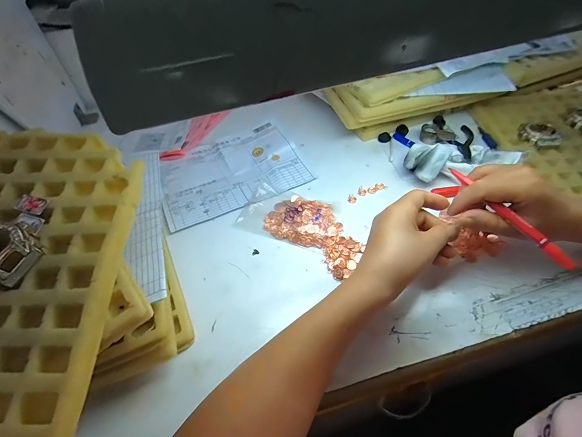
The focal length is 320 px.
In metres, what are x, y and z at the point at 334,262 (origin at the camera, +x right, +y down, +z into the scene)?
(0.048, 0.049, 0.354)

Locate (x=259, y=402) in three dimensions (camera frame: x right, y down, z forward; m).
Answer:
(-0.022, 0.126, 0.220)

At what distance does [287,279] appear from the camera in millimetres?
349

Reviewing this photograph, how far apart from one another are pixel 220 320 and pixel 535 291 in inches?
12.51

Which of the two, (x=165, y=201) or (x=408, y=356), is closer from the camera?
(x=408, y=356)

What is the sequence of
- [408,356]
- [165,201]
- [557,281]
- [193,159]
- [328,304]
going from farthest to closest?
[193,159] → [165,201] → [557,281] → [408,356] → [328,304]

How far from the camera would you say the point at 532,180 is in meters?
0.290

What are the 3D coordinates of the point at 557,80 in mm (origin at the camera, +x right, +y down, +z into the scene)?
(458, -237, 550)

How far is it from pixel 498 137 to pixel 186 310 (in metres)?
0.486

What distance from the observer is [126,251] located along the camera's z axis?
29.8cm

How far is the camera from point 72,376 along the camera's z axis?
0.629 feet

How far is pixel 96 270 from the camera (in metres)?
0.222

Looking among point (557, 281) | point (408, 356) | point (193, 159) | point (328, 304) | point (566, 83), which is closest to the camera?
point (328, 304)

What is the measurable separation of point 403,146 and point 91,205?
0.412m

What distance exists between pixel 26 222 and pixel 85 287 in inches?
3.20

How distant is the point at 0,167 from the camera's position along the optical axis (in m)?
0.275

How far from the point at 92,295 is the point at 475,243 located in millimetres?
371

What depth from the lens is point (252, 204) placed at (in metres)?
0.421

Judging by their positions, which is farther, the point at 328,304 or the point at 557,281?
the point at 557,281

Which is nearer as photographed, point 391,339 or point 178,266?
point 391,339

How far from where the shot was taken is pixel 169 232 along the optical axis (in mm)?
395

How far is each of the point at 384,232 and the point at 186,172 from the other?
0.309 m

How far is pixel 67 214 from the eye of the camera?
0.251 metres
